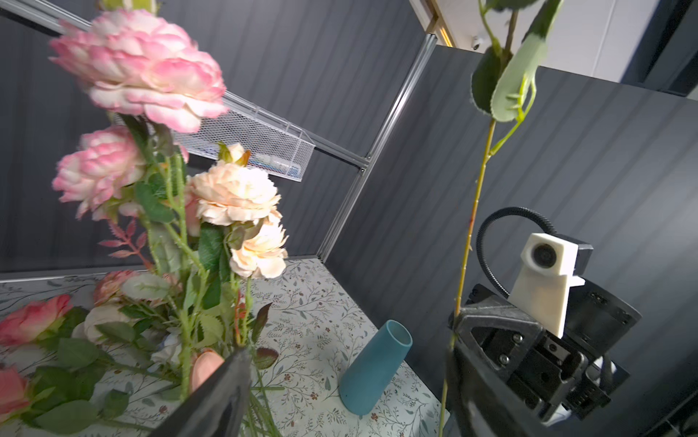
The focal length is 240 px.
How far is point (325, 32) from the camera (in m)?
0.652
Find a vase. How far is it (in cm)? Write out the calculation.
Pixel: (369, 374)
Edges: (347, 408), (401, 324)
Span in pixels = √((401 − 347)² + (408 − 324)²) = 100 px
Physical span ≈ 22.8 cm
Distance = focal length × physical span ÷ span in pixels = 240 × 22.8 ÷ 100 = 54.7 cm
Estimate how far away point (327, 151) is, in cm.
85.3
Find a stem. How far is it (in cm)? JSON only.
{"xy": [110, 422], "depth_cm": 37.5}
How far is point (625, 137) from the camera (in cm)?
58.0
